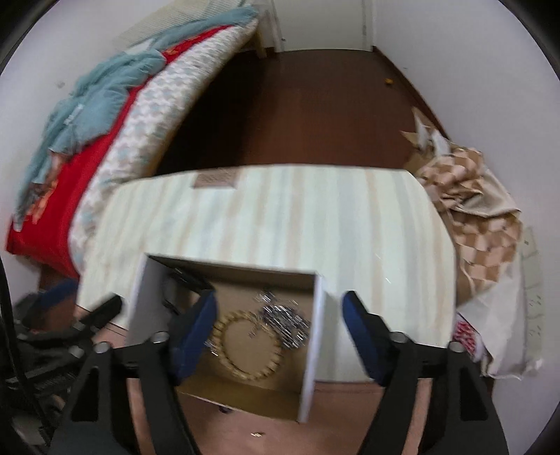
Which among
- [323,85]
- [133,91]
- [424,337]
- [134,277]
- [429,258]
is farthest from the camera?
[323,85]

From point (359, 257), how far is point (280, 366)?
142 millimetres

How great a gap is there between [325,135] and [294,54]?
1.28m

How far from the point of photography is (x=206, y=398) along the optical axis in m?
0.13

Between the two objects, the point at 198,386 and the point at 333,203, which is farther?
the point at 333,203

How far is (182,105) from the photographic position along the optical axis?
508mm

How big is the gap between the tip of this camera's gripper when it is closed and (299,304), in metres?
0.09

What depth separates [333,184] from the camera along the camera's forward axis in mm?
263

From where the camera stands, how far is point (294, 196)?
0.27 metres

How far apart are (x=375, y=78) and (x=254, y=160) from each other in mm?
1108

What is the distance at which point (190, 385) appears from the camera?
15.1 centimetres

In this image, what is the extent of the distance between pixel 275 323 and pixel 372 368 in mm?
149

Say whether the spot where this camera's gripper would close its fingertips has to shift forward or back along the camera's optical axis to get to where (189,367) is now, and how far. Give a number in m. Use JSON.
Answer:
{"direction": "back", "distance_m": 0.057}

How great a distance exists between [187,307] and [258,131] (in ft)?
3.16

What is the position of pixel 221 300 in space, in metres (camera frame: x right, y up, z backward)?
(-0.064, -0.069, -0.229)

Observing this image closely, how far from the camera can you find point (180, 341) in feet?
0.24

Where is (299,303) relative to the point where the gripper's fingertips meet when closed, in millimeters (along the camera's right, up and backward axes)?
(20, -30, -84)

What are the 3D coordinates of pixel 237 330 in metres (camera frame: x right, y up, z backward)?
(-0.044, -0.099, -0.213)

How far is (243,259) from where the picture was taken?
9.68 inches

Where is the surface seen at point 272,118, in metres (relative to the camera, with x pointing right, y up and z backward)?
(-0.035, 0.625, -1.007)

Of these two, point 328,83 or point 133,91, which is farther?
point 328,83

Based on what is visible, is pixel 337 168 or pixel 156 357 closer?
pixel 156 357

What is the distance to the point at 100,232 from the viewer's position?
0.31 metres

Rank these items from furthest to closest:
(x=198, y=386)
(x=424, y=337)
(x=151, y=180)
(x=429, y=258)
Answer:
1. (x=151, y=180)
2. (x=429, y=258)
3. (x=424, y=337)
4. (x=198, y=386)

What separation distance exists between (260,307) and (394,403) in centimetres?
18.6

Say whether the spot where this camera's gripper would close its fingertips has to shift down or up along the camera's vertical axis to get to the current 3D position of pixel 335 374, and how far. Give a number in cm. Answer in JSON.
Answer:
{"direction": "down", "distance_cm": 10.0}

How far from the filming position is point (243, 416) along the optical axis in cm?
17.2
